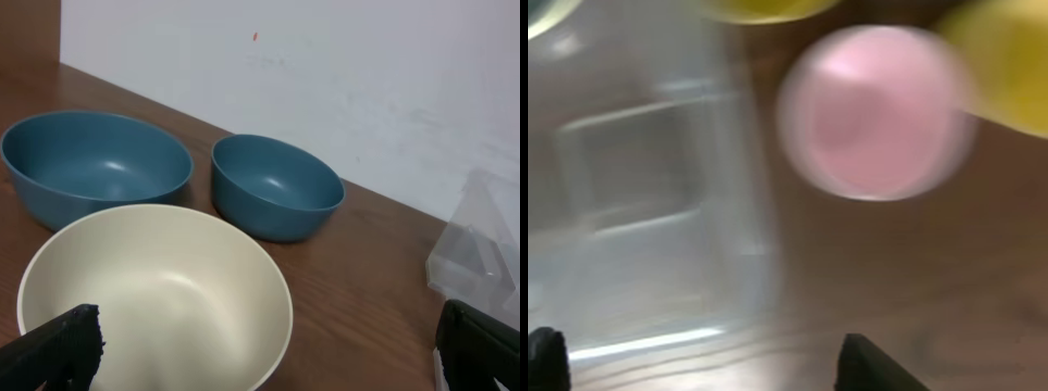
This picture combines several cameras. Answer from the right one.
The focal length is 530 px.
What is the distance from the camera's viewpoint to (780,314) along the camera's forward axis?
0.35 metres

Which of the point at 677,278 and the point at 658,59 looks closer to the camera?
the point at 658,59

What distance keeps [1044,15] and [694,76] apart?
0.18 meters

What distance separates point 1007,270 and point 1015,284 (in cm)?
1.2

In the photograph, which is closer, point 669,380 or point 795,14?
point 795,14

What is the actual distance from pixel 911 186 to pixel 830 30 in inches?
4.54

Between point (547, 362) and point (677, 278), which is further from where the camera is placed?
point (677, 278)

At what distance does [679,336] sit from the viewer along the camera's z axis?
33.9 centimetres

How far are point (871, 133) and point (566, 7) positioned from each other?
0.599 feet

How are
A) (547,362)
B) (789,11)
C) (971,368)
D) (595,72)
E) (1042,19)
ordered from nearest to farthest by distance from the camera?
(547,362)
(789,11)
(1042,19)
(595,72)
(971,368)

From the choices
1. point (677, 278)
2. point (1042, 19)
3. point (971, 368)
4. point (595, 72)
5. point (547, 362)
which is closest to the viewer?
point (547, 362)

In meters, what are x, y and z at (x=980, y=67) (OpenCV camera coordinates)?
(0.089, -0.061, 0.270)

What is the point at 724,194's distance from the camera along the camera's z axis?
326 mm

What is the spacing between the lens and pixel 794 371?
0.36 metres

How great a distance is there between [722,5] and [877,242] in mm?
181

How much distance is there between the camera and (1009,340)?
377 millimetres

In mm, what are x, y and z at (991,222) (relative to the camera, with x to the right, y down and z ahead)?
(124, 16, 359)

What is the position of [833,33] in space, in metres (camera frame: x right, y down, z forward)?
(0.026, -0.095, 0.319)

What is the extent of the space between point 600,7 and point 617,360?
0.724 ft

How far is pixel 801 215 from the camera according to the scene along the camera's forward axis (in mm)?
337

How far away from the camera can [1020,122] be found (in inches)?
10.56

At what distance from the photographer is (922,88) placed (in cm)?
25.0

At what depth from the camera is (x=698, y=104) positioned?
0.31 m
